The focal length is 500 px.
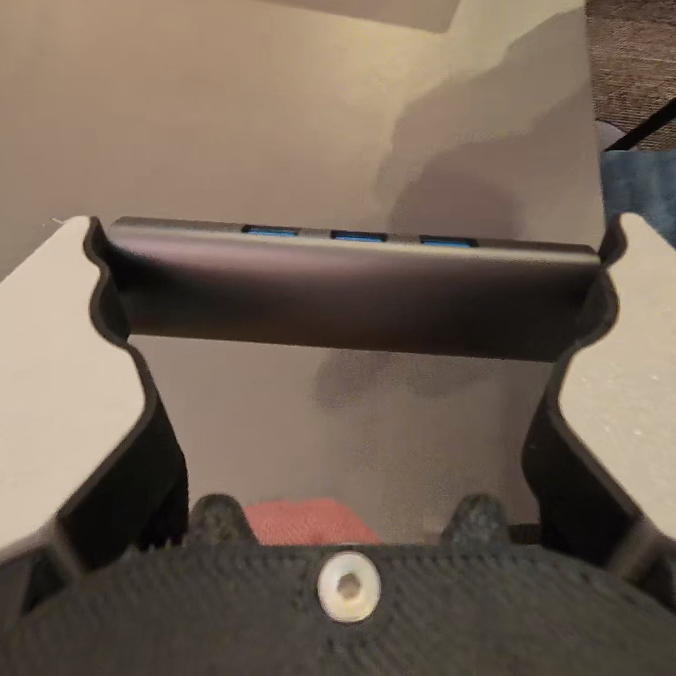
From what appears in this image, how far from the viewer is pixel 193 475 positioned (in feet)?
0.806

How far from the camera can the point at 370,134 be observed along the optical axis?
27.2 centimetres

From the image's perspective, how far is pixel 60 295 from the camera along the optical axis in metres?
0.093

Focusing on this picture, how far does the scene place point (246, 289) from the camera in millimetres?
114

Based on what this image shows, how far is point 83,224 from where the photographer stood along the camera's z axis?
4.33 inches

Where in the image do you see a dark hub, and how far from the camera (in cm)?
[353,294], 11.2 cm

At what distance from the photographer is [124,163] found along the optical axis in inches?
10.33

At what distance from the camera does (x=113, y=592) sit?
0.055 meters

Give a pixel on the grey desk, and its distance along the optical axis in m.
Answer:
(207, 60), 0.272 m

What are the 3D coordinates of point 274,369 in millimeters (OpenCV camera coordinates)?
(-31, 10, 253)

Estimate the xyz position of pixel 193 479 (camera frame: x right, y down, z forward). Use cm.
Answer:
(-6.5, 5.8, 24.5)

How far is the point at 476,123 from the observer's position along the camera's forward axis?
27.5 cm
